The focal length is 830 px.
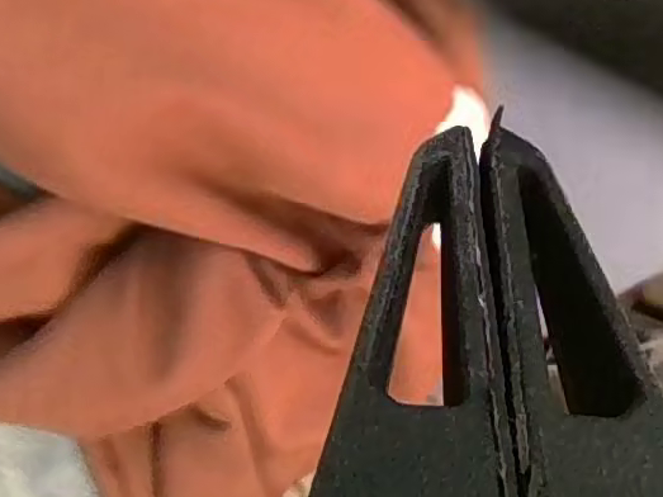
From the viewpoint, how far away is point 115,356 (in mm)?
265

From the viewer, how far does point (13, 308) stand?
256mm

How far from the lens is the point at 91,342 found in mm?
263

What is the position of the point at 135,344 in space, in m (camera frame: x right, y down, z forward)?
(-0.061, 0.029, 0.267)

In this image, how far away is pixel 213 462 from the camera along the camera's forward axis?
332 millimetres

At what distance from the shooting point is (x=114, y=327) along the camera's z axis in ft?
0.87

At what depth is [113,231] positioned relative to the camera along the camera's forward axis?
26.3cm

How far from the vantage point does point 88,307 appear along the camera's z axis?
0.869 ft

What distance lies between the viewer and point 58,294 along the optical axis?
0.868 ft

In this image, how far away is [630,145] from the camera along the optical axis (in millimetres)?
549
